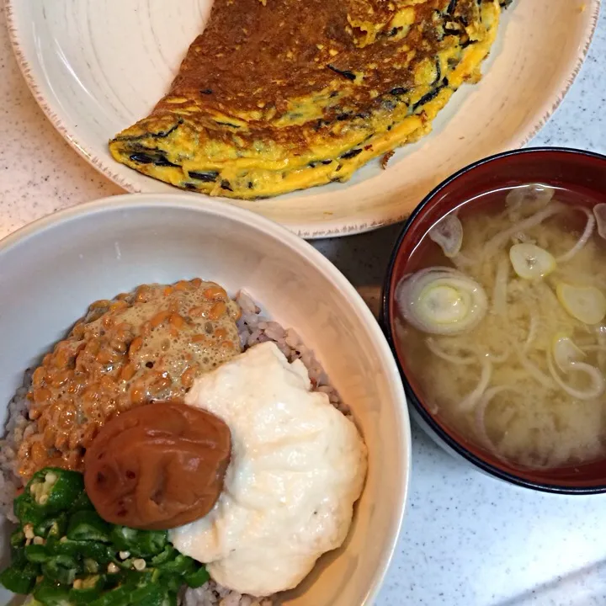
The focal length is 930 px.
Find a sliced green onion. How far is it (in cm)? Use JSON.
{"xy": [441, 300], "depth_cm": 28.4}
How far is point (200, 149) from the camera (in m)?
0.310
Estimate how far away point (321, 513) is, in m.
0.254
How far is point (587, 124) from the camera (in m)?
0.347
